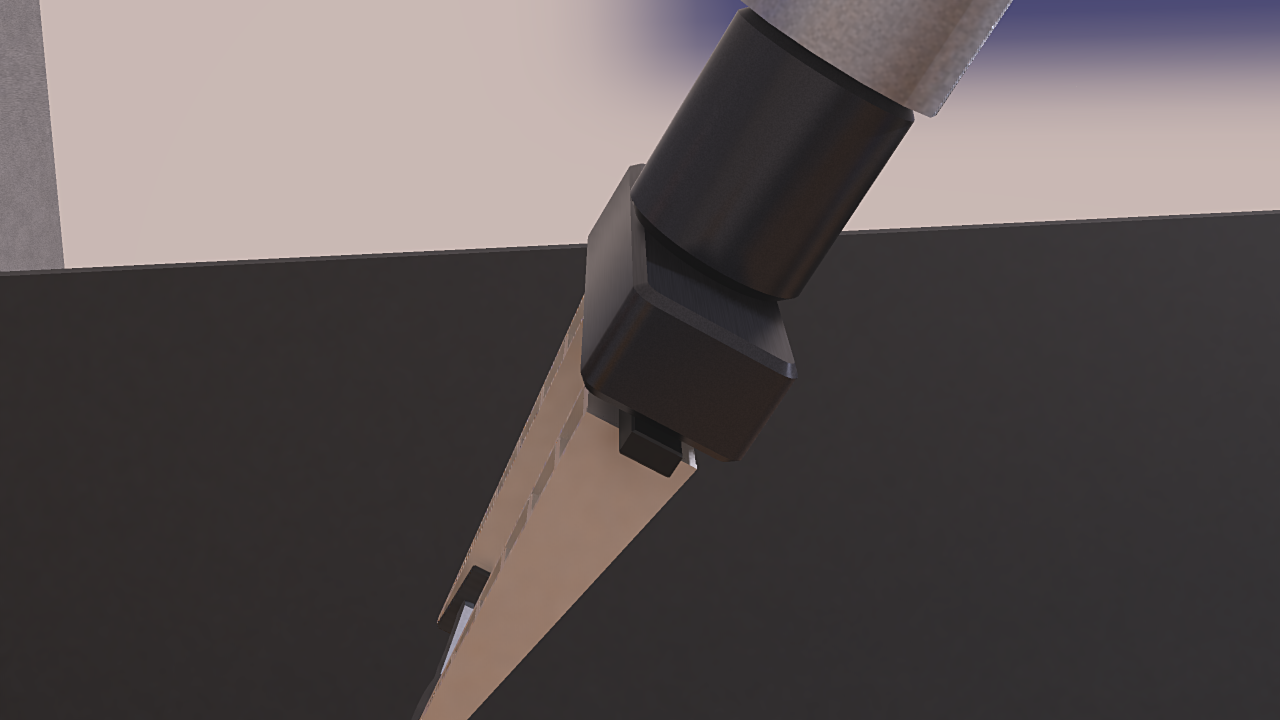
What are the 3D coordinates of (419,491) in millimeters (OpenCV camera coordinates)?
(-120, 71, 787)

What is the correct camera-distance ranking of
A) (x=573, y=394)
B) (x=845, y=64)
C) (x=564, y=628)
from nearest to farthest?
(x=845, y=64) → (x=573, y=394) → (x=564, y=628)

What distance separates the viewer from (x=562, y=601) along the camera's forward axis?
0.32m

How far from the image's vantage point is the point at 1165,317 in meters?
0.89

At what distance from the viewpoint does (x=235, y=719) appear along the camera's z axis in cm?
78.3

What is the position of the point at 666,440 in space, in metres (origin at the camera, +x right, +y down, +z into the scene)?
(0.005, 0.016, 0.290)

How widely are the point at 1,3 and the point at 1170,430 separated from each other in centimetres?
483.0

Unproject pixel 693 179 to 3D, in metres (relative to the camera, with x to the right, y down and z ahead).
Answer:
(0.011, -0.038, 0.304)

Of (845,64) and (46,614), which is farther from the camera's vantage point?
(46,614)

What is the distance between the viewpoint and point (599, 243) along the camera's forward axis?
34.9cm

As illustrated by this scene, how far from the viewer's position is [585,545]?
1.033 ft

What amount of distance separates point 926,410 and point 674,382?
1.950 feet

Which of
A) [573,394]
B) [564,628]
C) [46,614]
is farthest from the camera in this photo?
[564,628]

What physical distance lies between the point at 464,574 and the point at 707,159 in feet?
0.47

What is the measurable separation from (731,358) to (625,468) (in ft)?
0.12

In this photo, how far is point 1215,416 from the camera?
2.989 feet

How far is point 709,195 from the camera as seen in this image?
0.992 feet

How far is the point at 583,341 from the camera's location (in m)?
0.30

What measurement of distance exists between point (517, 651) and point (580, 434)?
62mm

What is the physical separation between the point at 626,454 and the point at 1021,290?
61.9cm

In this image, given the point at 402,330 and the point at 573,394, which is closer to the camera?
the point at 573,394

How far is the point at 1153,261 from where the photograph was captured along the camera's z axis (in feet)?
2.89

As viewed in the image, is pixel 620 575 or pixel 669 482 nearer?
pixel 669 482
